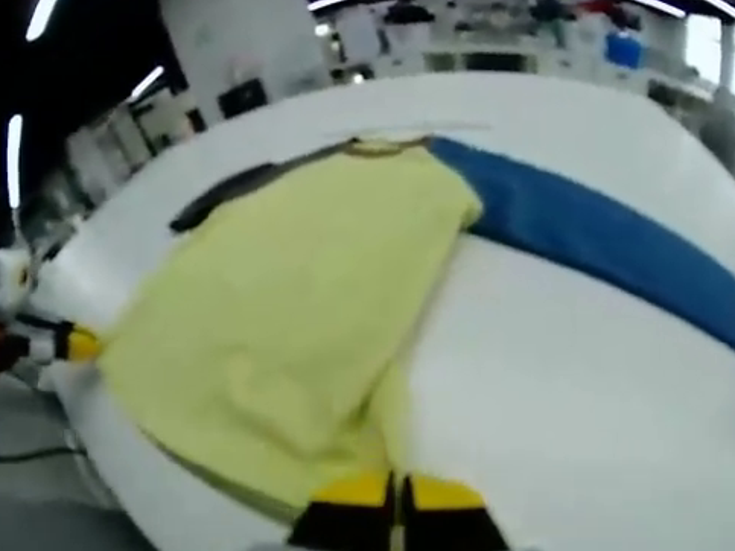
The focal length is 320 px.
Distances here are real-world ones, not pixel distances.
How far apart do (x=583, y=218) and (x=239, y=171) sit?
0.54 meters

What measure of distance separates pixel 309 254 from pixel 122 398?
0.21 m

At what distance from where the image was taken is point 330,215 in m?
0.28

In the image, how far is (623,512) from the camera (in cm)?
7.8

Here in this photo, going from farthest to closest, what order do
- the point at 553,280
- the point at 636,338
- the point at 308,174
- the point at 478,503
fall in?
the point at 308,174, the point at 553,280, the point at 636,338, the point at 478,503

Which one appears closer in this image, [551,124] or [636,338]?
[636,338]

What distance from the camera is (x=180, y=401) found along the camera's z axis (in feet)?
0.59

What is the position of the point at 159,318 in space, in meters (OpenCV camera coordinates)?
(-0.200, 0.033, 0.256)

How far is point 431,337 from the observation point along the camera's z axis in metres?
0.18

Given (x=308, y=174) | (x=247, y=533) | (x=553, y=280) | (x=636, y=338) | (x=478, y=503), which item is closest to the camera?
(x=478, y=503)

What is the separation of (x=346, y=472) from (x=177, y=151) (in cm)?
156.9

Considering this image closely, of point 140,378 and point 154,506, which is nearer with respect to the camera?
point 154,506

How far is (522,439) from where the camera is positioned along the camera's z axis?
0.12 m

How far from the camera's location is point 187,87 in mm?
2536

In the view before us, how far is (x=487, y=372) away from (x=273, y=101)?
301.9 cm

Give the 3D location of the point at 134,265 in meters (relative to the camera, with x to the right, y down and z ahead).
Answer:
(-0.364, -0.031, 0.404)

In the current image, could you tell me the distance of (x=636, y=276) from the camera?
6.58 inches

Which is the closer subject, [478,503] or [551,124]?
[478,503]

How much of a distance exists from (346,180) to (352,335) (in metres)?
0.21

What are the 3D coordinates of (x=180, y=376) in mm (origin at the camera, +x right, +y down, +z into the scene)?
(-138, 67, 195)

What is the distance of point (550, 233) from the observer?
217mm

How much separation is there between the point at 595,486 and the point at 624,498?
1.9 cm

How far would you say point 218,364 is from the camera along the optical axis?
0.19 m
